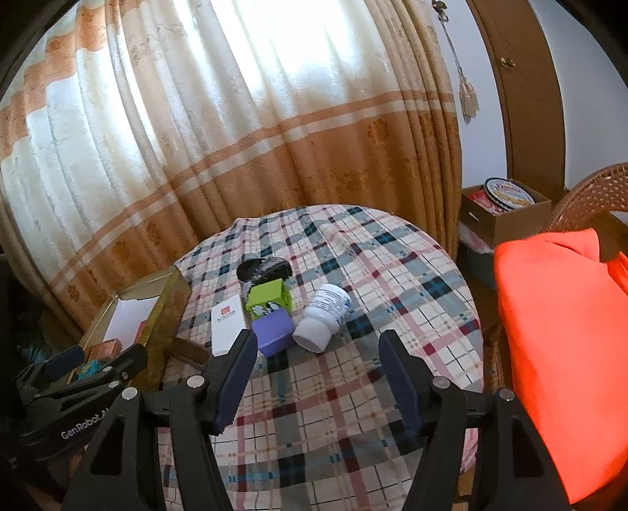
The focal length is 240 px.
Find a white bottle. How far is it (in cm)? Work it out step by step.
Position in the image: (324, 315)
Endpoints: (306, 349), (337, 286)
Size in pixels = √((337 - 306)² + (349 - 286)²) = 70 px
True size ≈ 6.1 cm
Distance from the camera = focal length · true size / size in pixels = 240 · 6.1 / 70 = 20.9 cm
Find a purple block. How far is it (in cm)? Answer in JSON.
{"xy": [273, 329], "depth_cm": 21.9}
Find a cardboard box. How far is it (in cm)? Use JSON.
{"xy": [515, 224], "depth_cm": 64.4}
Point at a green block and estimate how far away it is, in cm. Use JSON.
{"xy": [267, 297], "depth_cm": 24.2}
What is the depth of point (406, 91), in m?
0.52
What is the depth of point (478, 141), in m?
0.78
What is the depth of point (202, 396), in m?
0.06
